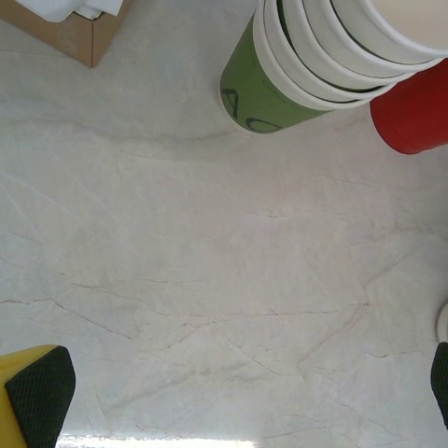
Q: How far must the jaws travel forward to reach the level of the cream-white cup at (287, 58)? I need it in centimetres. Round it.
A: 13cm
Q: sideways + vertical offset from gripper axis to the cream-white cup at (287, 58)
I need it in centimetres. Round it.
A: 2cm to the right / 7cm up
